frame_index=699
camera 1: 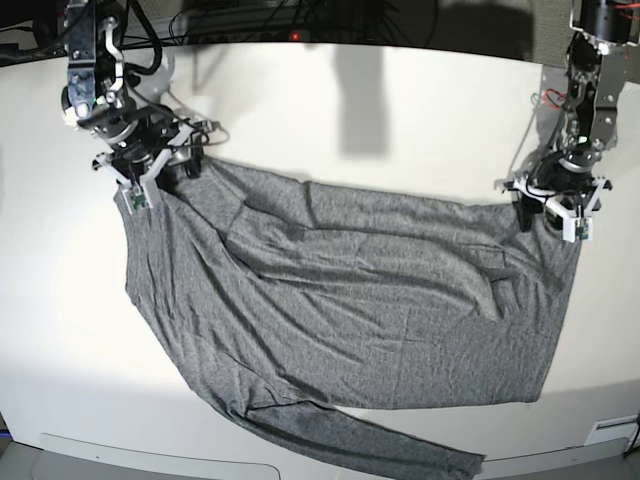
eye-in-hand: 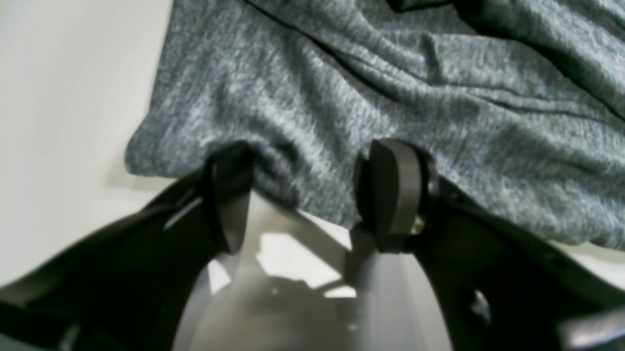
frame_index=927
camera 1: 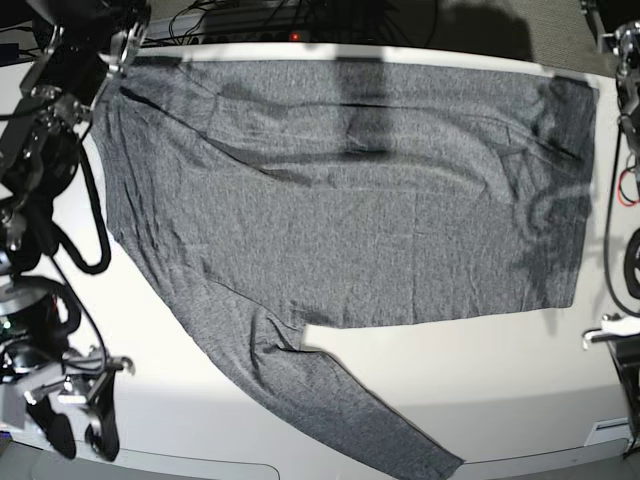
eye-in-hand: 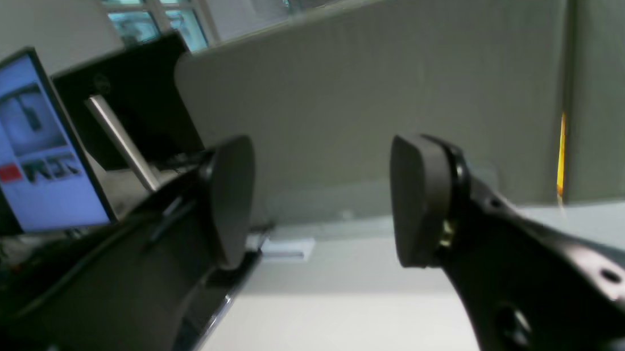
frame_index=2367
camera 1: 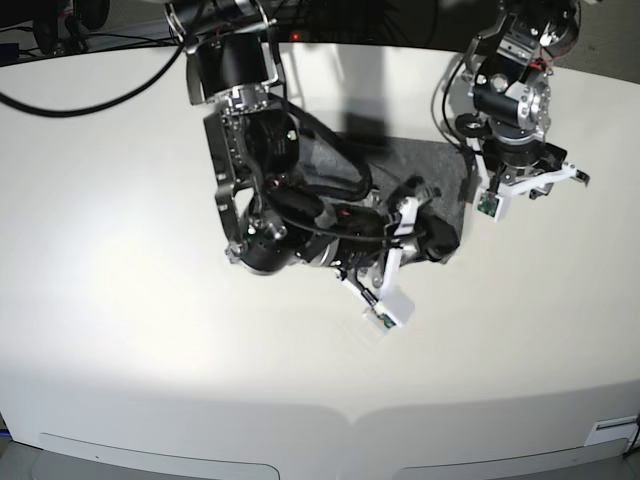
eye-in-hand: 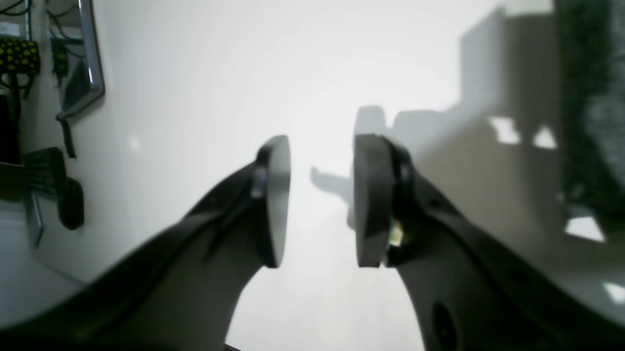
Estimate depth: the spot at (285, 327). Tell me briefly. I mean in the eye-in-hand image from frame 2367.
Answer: It's about 24 cm away.
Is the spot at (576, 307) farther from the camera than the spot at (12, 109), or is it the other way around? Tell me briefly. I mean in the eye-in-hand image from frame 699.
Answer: It's the spot at (12, 109).
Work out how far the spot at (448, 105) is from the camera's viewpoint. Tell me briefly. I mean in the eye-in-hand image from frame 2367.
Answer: It's roughly 13 cm from the lens.
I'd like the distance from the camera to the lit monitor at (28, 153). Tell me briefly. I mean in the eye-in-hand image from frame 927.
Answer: Roughly 81 cm.
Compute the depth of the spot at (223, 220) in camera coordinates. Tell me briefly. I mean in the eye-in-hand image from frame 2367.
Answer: About 8 cm.
